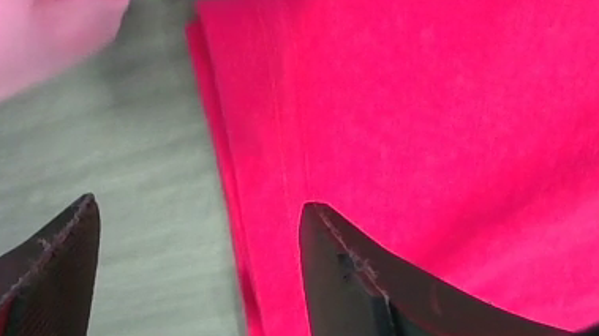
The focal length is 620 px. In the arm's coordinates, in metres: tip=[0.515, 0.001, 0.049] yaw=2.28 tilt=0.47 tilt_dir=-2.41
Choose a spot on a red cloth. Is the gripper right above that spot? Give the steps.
Red cloth: at (503, 106)
Where the gripper would land: (206, 153)
Offset right in the image: about 0.081 m
Offset up in the image: about 0.016 m
Image right, in the arm's axes = (cos(yaw), sin(yaw)) = (cos(2.28), sin(2.28)) = (-0.651, 0.759)
Image up, in the arm's axes = (-sin(yaw), cos(yaw)) = (-0.759, -0.651)
Move = offset right * image right + offset up * image up = 0.081 * (-0.651, 0.759) + 0.016 * (-0.759, -0.651) = (-0.065, 0.051) m
Target = tip + move = (0.515, 0.001) + (-0.065, 0.051) = (0.450, 0.052) m
Distance to move = sqrt((-0.065)^2 + 0.051^2) = 0.083 m
Lined up (within 0.02 m)? 0.083 >= 0.02, so no
